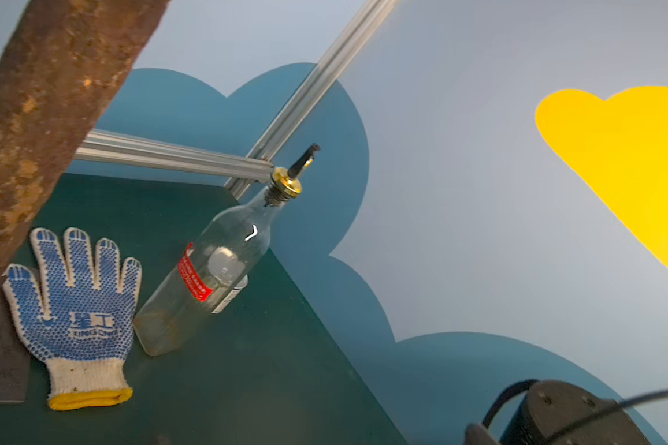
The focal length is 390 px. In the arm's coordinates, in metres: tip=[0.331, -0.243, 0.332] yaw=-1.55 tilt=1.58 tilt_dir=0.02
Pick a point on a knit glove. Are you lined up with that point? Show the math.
Knit glove: pixel (73, 310)
Where the gripper would land if lowered vertically: below the image
Offset right in the image ≈ -0.079 m
Offset up in the image ≈ 0.264 m
Image right, in the arm's axes = (cos(yaw), sin(yaw)) = (cos(-1.55), sin(-1.55)) = (0.021, -1.000)
Image up, in the arm's axes = (-sin(yaw), cos(yaw)) = (1.000, 0.021)
Move = offset right · image right + offset up · image up = -0.079 · (0.021, -1.000) + 0.264 · (1.000, 0.021) = (0.262, 0.085) m
Target = tip + move = (0.331, -0.243) + (0.262, 0.085) = (0.593, -0.158) m
Length of the move = √(0.262² + 0.085²) = 0.275 m
Lined up (within 0.02 m)? 0.275 ≥ 0.02, so no
